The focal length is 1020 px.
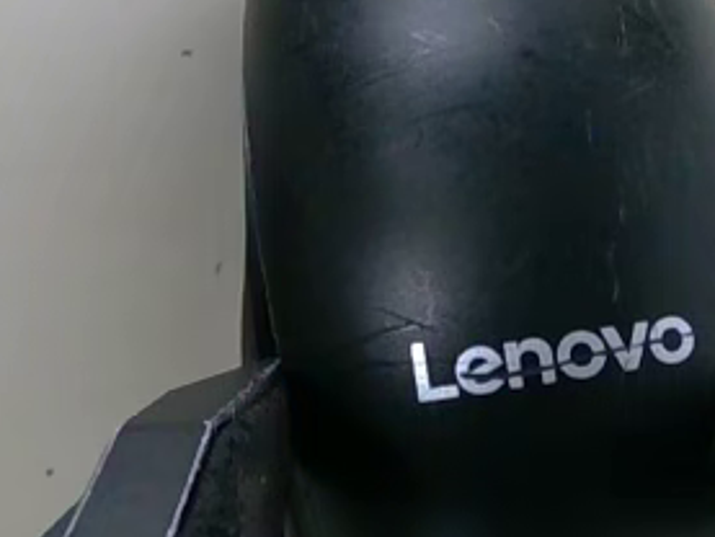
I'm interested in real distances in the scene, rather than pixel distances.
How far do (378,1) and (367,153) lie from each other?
0.022 m

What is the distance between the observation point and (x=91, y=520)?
0.226ft

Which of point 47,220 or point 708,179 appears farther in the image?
point 47,220

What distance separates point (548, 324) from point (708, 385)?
0.69 inches

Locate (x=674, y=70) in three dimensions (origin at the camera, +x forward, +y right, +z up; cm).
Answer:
(11.5, 3.6, 2.3)

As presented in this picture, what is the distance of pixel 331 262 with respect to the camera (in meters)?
0.108

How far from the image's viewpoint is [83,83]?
0.161 meters

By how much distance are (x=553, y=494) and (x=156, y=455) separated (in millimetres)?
39

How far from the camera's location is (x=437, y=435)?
0.317 ft

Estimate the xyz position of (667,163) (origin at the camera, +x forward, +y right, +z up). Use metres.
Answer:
(0.107, 0.033, 0.011)

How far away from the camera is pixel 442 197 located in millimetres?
105

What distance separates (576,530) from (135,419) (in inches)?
1.67

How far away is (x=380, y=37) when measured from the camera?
11.8cm

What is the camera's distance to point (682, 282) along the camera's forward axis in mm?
100

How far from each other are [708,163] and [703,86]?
11mm

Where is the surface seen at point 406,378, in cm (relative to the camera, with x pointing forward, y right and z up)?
(9.8, 0.5, -1.1)

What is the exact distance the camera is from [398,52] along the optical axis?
0.116 m

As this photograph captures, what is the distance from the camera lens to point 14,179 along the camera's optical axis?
154mm

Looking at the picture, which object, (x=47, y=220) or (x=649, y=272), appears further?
(x=47, y=220)

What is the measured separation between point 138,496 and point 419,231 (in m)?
0.044
